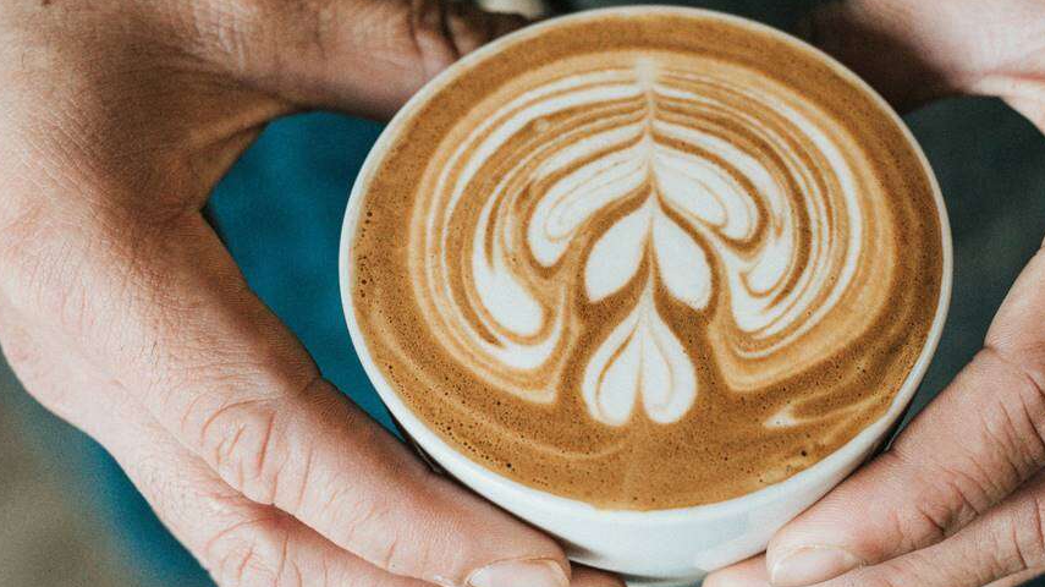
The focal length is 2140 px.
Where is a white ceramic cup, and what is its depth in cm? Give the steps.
Pixel: (670, 525)
Edge pixels: (361, 175), (788, 519)
Size in pixels = √((788 - 361)² + (519 - 175)²) = 548 px
Actual size ≈ 8.7 cm
Distance from the camera = focal length × actual size / size in pixels = 2140 × 8.7 / 548 = 34.0 cm
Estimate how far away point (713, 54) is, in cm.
37.7
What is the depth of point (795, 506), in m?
0.343
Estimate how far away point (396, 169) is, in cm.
36.2
